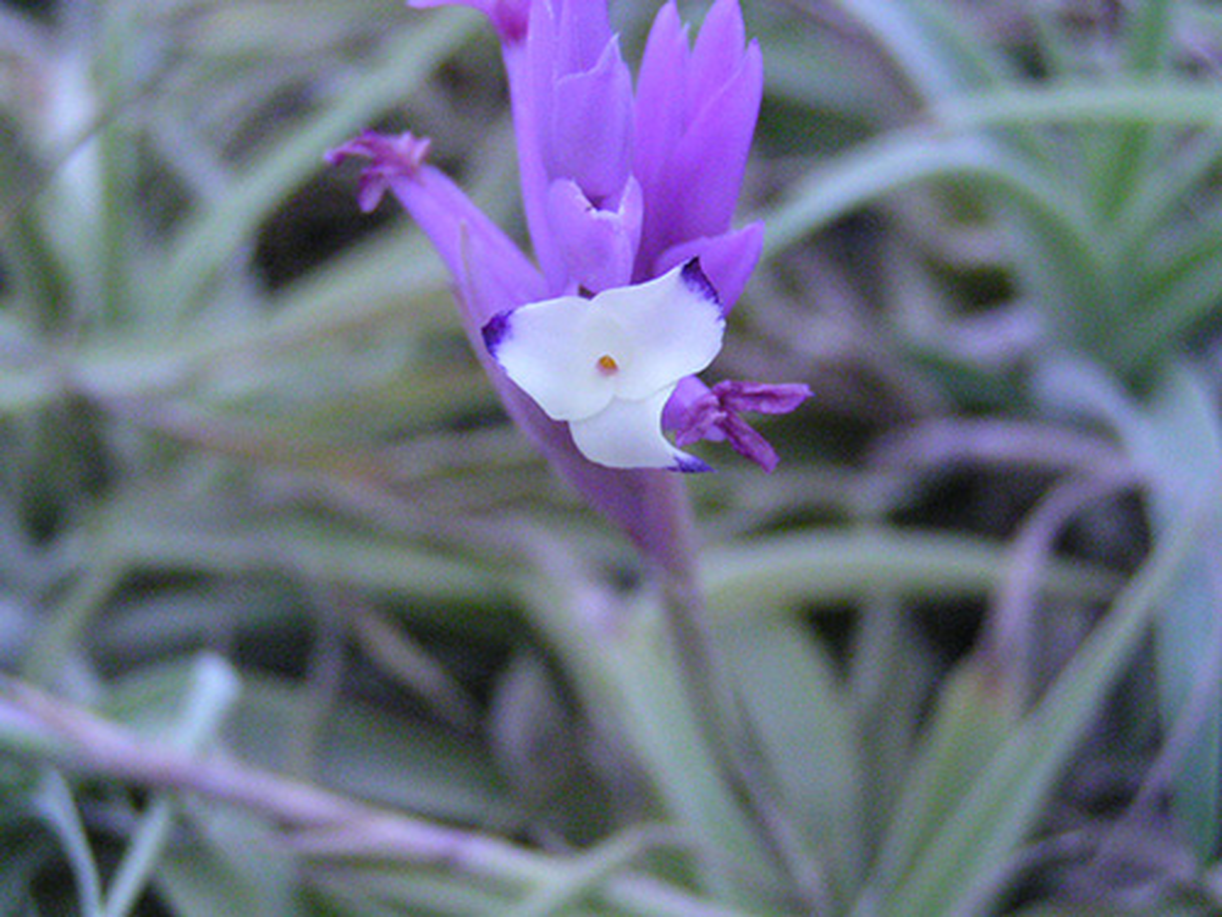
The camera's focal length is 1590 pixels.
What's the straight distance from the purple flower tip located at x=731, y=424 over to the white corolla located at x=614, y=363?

The purple flower tip located at x=731, y=424 and the white corolla located at x=614, y=363 are 1.0 cm apart.

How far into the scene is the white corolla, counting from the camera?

Seen from the camera, the white corolla lies at a depth of 11.3 cm.

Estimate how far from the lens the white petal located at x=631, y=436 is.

The distance from the camera to the white petal located at x=631, y=436 is 11.1 cm.

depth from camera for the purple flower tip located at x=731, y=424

The depth of the purple flower tip located at x=731, y=424 is 11.5 cm.

